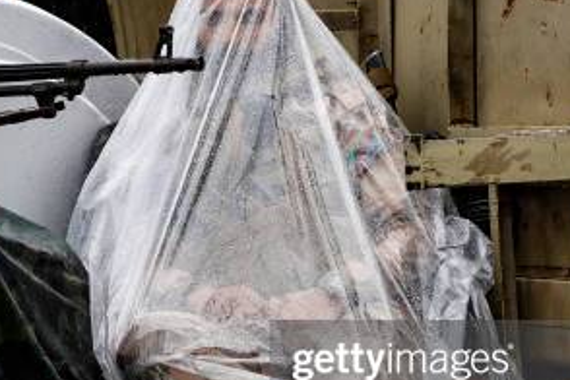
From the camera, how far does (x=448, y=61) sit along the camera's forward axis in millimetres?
13024

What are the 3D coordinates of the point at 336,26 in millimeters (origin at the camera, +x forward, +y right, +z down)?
(13715, 132, -421)

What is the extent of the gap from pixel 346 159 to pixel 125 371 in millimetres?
878

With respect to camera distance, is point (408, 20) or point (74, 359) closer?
point (74, 359)

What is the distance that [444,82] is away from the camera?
13016 mm

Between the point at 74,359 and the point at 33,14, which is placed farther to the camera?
the point at 33,14

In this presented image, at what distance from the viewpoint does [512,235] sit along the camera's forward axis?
12.8 metres

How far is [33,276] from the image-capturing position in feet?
36.7

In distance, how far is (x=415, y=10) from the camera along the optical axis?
13235 mm

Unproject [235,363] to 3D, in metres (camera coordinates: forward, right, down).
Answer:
(11.37, -0.11, 0.37)

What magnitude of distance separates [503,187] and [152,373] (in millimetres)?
1825

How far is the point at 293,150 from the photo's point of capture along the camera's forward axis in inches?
465

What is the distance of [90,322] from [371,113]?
1083 mm

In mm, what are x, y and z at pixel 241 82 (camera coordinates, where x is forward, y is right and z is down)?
(12004, -98, -242)

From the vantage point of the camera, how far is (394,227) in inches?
470

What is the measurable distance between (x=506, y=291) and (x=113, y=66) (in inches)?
56.2

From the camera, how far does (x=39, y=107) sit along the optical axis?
1167 cm

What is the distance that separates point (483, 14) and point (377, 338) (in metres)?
1.70

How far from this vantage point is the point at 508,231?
1281 cm

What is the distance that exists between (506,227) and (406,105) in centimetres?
57
